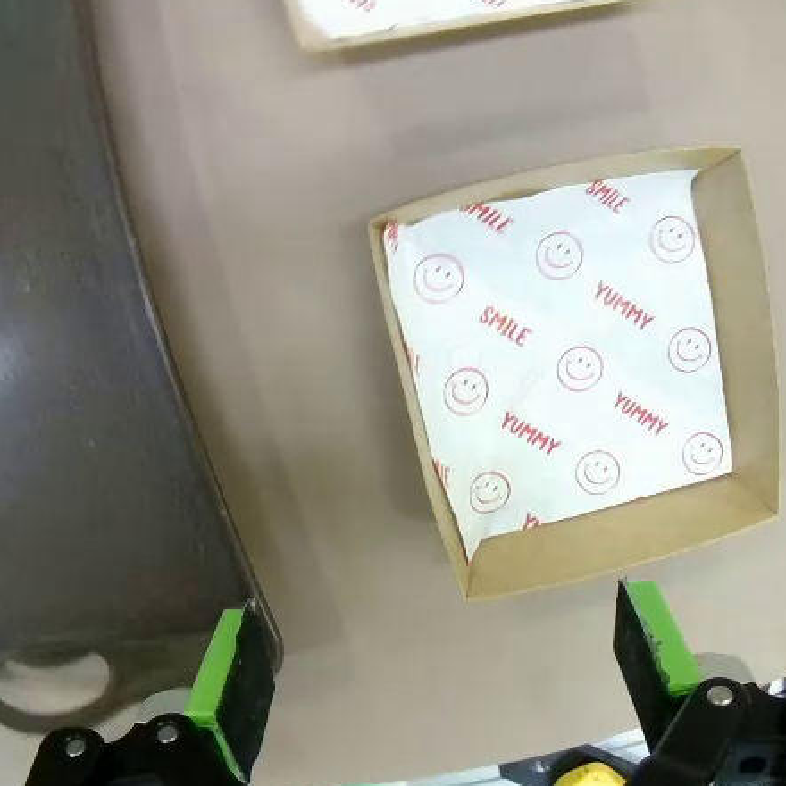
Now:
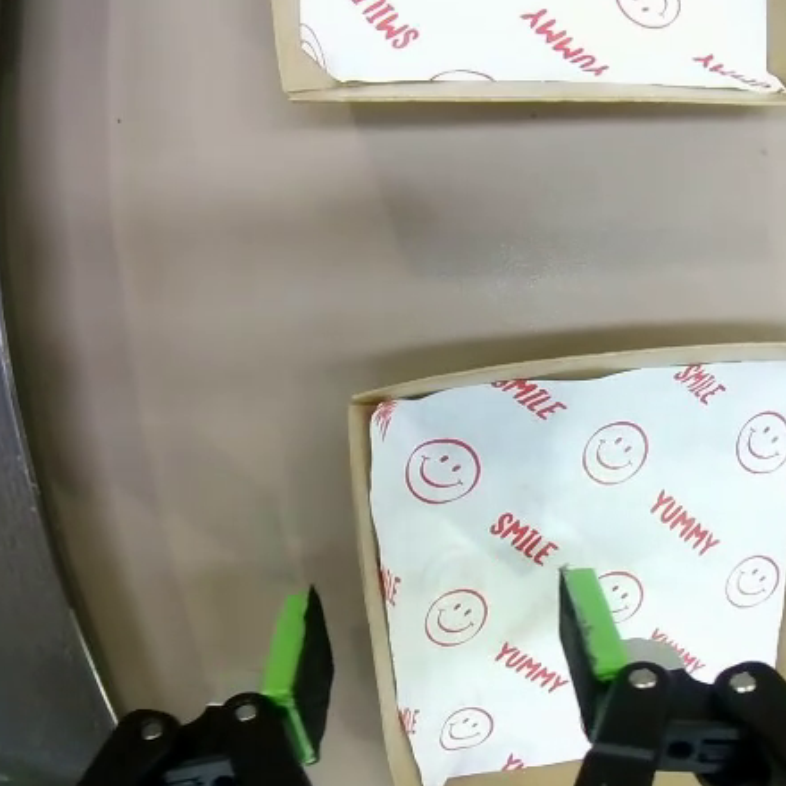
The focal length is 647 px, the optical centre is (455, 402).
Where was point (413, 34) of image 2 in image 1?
[374, 1]
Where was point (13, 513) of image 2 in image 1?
[133, 373]
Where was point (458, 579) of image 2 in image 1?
[462, 359]
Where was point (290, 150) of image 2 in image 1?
[306, 88]
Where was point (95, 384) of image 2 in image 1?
[190, 265]
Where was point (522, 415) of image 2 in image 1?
[486, 231]
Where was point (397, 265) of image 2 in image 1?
[388, 149]
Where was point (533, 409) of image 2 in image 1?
[492, 226]
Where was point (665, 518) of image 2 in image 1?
[607, 302]
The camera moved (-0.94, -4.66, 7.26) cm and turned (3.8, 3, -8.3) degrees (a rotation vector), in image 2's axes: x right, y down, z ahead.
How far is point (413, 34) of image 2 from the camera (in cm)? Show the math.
Same point in image 1: (374, 1)
Lens distortion: too large to triangulate
Depth ≈ 13.6 cm
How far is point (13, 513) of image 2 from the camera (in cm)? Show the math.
Same point in image 1: (133, 373)
Lens distortion: too large to triangulate
Depth ≈ 15.3 cm
